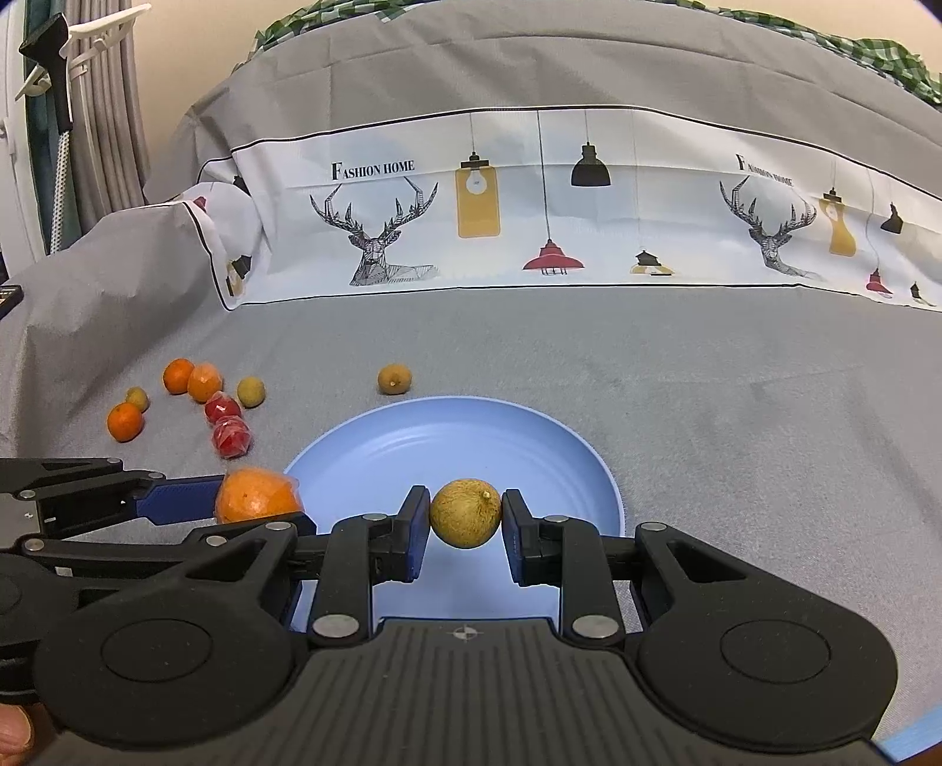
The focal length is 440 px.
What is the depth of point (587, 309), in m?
0.468
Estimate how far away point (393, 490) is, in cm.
27.2
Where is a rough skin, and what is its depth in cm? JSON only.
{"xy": [465, 513], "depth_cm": 12.9}
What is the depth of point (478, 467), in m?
0.281
